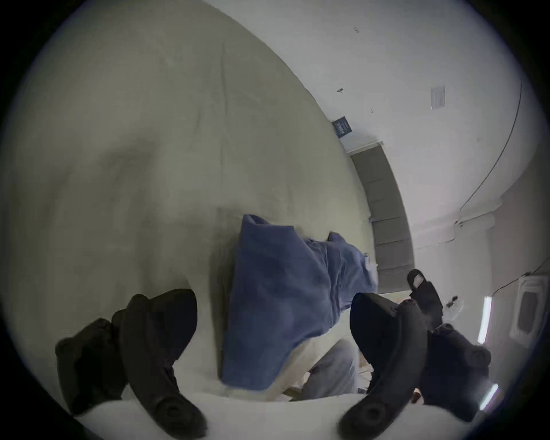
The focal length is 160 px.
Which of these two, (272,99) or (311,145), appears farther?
(311,145)

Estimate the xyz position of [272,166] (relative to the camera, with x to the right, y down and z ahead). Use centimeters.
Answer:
(-0.4, -7.4, 21.0)

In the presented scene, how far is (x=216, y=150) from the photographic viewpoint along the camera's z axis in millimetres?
139

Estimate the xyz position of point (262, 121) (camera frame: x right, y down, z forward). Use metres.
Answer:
(-0.020, -0.152, 0.218)

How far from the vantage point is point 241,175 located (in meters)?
0.160

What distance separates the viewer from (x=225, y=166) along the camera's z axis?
0.145m

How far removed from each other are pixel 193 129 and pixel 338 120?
1.214 metres

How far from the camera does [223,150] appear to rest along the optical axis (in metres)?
0.146

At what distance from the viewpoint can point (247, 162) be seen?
0.171 m

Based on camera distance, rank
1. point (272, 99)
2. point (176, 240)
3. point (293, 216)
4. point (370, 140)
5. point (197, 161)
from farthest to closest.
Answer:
point (370, 140)
point (272, 99)
point (293, 216)
point (197, 161)
point (176, 240)

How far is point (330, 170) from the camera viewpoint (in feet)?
1.541

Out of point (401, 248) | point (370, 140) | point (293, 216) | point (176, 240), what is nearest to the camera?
point (176, 240)

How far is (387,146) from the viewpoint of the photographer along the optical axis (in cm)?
115.7

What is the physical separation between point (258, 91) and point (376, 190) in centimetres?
108.7

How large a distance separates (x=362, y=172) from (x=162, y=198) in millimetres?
1321

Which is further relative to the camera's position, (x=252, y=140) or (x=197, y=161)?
(x=252, y=140)

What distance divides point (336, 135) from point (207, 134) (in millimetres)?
1079

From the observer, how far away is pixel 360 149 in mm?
1188

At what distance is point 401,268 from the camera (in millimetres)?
809

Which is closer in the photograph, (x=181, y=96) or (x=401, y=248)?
(x=181, y=96)

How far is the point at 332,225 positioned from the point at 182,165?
1.071ft

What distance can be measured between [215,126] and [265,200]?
9.9cm

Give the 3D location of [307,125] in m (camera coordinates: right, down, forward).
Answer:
(0.092, -0.273, 0.412)
